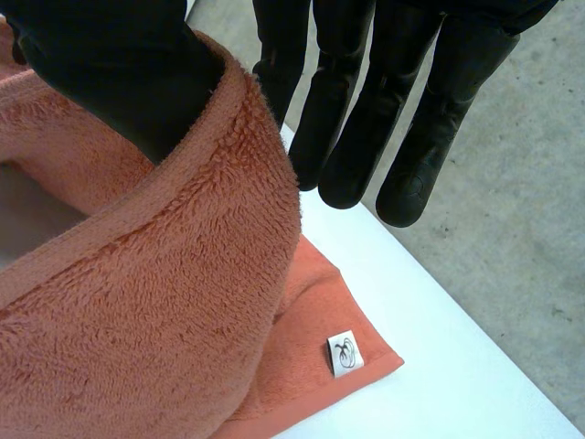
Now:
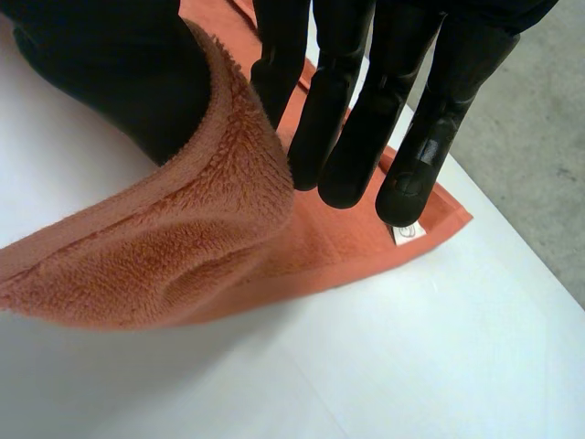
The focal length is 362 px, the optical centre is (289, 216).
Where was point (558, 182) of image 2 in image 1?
[555, 322]
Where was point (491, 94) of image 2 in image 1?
[476, 236]
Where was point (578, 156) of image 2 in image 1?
[569, 298]
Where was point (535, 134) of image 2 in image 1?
[524, 275]
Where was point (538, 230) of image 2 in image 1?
[544, 370]
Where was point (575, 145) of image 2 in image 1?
[564, 287]
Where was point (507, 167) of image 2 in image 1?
[502, 305]
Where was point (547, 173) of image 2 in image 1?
[542, 312]
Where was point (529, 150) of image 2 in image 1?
[521, 289]
